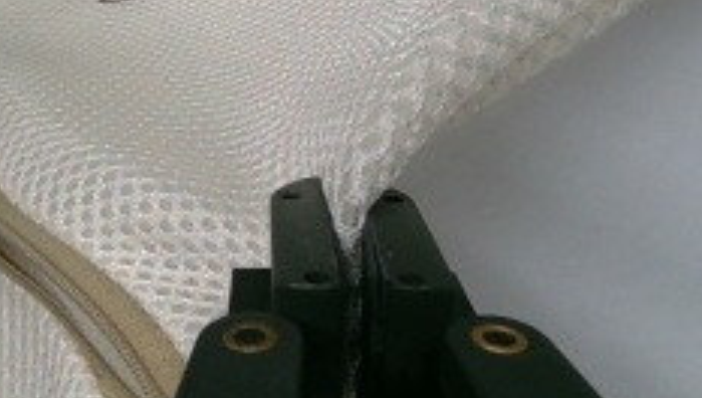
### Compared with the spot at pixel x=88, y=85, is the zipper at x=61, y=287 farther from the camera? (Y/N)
N

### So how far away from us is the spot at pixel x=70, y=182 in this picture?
About 14.7 centimeters

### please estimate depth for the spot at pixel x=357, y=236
About 10.9 centimeters

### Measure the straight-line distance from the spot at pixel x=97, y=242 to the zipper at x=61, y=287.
About 1.2 centimeters

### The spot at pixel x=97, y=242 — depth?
About 13.2 centimeters

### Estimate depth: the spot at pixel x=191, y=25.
About 21.8 centimeters

